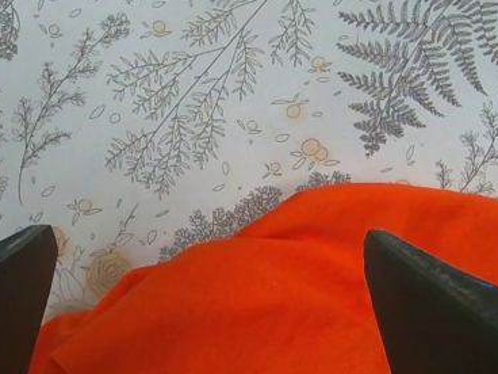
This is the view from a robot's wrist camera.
Operator: sideways move needed to align with the cloth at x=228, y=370? A rough figure will do.
Robot: 0.01 metres to the right
